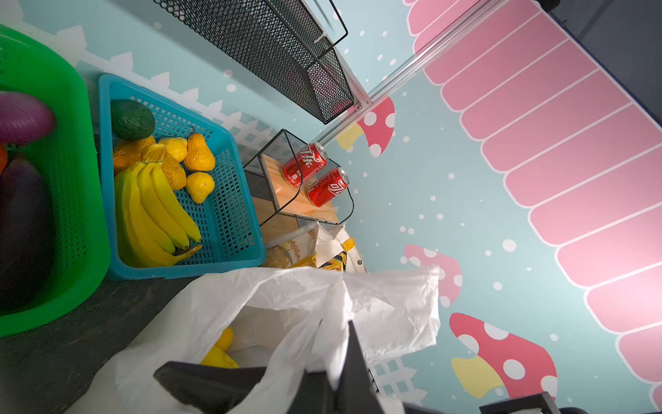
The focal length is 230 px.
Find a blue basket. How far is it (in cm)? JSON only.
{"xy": [233, 249], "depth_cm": 51.5}
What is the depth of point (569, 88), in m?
0.597
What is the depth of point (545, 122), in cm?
61.4
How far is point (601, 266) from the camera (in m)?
0.551
